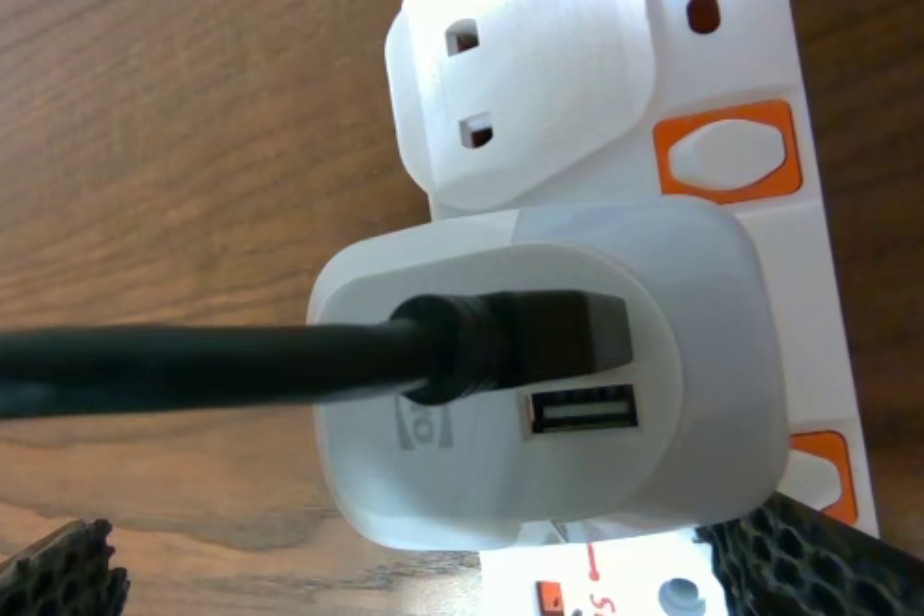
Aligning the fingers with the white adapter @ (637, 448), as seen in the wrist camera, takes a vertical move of 3 centimeters up.
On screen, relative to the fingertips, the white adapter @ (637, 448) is higher.
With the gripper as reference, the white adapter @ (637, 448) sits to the right.
